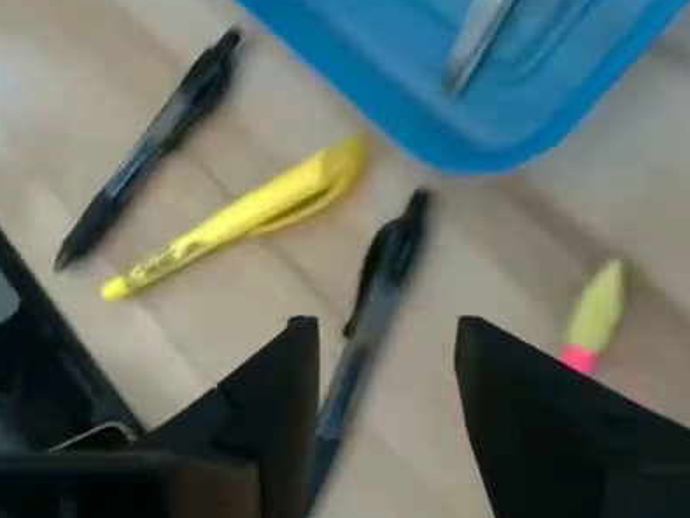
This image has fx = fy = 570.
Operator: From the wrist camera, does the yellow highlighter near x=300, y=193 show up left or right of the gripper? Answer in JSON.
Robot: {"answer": "left"}
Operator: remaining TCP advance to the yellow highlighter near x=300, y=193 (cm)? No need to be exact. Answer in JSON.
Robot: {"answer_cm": 9}
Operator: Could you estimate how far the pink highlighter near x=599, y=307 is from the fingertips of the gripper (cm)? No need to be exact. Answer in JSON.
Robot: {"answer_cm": 8}
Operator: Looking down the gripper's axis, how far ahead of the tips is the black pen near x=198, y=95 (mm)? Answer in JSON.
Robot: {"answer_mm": 130}
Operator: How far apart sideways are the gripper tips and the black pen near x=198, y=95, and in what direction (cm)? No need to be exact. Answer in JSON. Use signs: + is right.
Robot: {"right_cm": -6}
